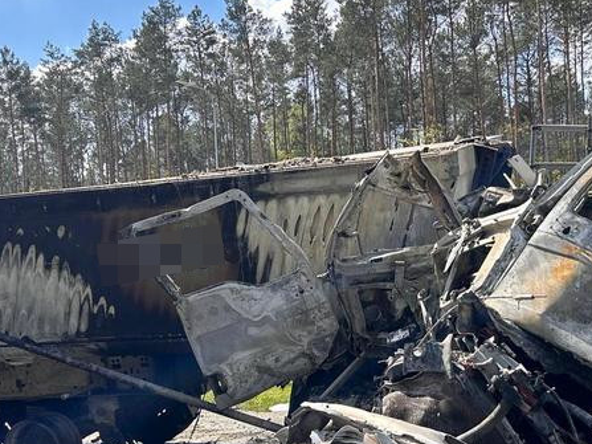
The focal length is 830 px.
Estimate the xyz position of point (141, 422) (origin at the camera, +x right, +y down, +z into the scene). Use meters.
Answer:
(-1.54, 2.00, 8.20)

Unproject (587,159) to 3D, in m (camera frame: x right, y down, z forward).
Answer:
(1.60, -0.34, 4.55)

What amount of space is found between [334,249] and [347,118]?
3034cm

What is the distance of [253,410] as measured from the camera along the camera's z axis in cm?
1009

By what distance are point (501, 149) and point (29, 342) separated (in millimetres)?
4622

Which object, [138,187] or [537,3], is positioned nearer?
[138,187]

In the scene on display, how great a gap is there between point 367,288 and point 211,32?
32976 mm

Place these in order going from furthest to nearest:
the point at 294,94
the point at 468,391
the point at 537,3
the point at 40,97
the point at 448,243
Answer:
1. the point at 40,97
2. the point at 294,94
3. the point at 537,3
4. the point at 448,243
5. the point at 468,391

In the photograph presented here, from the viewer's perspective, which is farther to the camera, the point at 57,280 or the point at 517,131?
the point at 517,131

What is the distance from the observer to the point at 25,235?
831cm

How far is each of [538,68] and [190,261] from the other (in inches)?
959

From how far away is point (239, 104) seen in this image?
125 feet

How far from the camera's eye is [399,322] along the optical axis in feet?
19.5

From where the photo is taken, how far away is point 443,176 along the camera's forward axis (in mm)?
7199

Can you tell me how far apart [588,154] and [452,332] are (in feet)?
4.43

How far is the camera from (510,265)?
4.30 metres

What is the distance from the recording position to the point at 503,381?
11.9 ft

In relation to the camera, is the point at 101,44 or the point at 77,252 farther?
the point at 101,44

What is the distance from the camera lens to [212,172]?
836 centimetres

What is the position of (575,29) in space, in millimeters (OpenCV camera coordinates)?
(9261, -6294, 27903)

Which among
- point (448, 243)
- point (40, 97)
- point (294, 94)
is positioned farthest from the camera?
point (40, 97)

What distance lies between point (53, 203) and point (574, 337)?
573cm

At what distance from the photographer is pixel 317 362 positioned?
605cm
